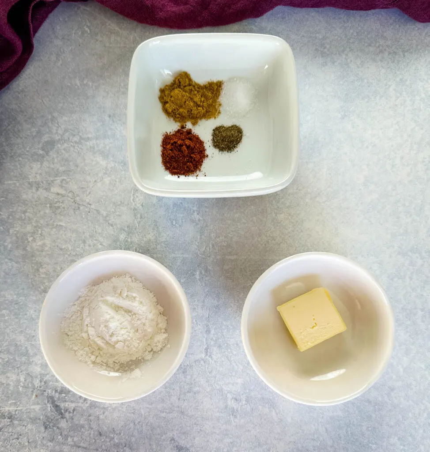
**Jaw opening for the white bowl of flour at (112, 328) in centimeters? Answer in a sentence.**
It measures about 10.9 cm.

**Give your best guess for how wide the butter cube is. In centimeters, please. Tell me briefly.**
roughly 4.1 cm

**Before I pick it up, is the round white bowl at (331, 355) wider than 5 cm? Write 1 for yes and 0 for no.**
1

**Planning a pinch grasp: is the square white bowl at (258, 128) narrower than the 30 cm finger gap? Write 1 for yes and 0 for no.**
1

**1.4 cm wide hole, the white salt pile at (238, 97) pass or not
Write 1 for yes and 0 for no.**
0

**Exceeds 8 cm in width: the pile of spice at (190, 99)? Write 1 for yes and 0 for no.**
0

